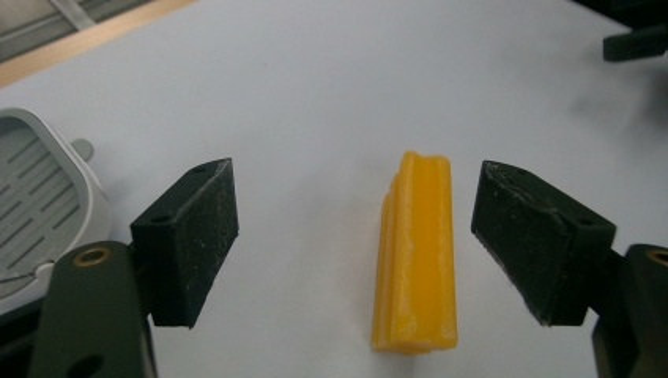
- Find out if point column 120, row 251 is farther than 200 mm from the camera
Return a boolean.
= false
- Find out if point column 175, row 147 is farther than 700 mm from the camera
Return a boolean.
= false
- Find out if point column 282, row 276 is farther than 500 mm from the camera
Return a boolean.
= false
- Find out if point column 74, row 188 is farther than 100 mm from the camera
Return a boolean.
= true
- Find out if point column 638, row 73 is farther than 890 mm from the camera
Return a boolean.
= false
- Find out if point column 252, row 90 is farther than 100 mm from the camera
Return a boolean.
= true
